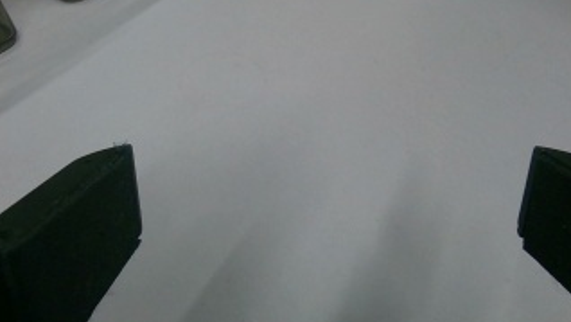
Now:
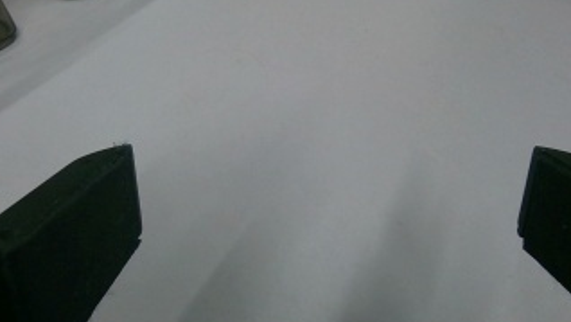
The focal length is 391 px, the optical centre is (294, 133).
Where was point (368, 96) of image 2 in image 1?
[367, 99]
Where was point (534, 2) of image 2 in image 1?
[530, 7]
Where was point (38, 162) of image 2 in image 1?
[38, 165]
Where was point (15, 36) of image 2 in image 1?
[15, 40]
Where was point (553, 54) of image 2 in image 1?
[550, 59]
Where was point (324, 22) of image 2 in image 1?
[322, 26]
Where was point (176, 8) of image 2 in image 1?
[176, 11]
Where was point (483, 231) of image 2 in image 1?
[481, 233]
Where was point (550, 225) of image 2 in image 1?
on the gripper
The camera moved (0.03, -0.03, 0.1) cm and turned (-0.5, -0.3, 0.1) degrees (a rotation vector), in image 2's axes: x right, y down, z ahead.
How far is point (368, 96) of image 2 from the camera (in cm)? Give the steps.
In image 1: (367, 99)
Lens distortion: small
Corrected for the turn = (367, 99) rotated by (0.5, 0.3, -0.1) degrees = (369, 95)
Parallax in x = 369 - 368 = 1 px, too small to triangulate
Depth: about 18.3 cm
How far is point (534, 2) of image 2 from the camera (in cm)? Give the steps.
In image 1: (530, 7)
Lens distortion: small
Corrected for the turn = (530, 7) rotated by (0.5, 0.3, -0.1) degrees = (533, 2)
Parallax in x = 533 - 534 = -1 px, too small to triangulate
Depth: about 25.2 cm
